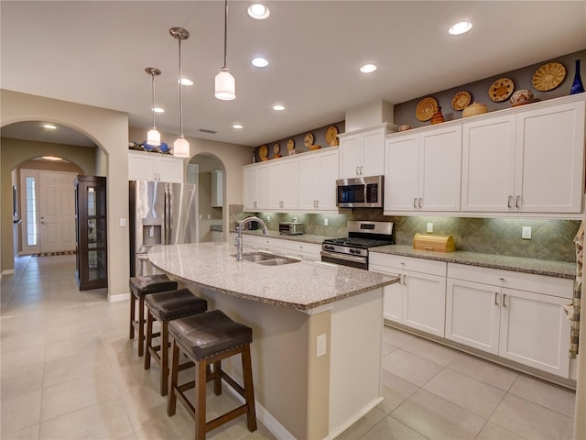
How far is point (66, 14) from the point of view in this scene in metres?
2.09

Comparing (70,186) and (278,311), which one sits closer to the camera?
(278,311)

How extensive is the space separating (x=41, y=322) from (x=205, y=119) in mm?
3439

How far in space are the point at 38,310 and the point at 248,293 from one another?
13.4 ft

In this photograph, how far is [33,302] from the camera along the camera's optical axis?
4.18m

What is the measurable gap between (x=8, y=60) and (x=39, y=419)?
3103 mm

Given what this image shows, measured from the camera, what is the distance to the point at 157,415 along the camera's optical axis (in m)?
1.95

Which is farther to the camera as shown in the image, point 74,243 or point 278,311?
point 74,243

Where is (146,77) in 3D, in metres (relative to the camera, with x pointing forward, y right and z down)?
(3.06, -1.56, -1.51)

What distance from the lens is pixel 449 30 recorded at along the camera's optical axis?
2.24 metres

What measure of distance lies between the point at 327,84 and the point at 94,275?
4.91 m

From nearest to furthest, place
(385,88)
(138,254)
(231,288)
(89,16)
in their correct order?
(231,288) → (89,16) → (385,88) → (138,254)

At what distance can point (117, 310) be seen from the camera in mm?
3943

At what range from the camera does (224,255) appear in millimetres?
2725

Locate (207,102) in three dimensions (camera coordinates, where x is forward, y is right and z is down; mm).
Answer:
(3775, -1124, -1545)

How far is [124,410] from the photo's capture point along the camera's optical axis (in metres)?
2.01

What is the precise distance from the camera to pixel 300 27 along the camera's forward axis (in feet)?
7.29

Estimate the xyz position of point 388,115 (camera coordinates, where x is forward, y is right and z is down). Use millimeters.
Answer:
(3771, 1255, -1375)

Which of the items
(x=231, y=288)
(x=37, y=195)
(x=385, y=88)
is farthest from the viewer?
(x=37, y=195)

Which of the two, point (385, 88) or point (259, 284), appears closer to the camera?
point (259, 284)

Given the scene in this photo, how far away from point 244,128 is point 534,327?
4.59 meters

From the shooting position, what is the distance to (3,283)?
5.11 metres

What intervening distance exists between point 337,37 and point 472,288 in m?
2.51
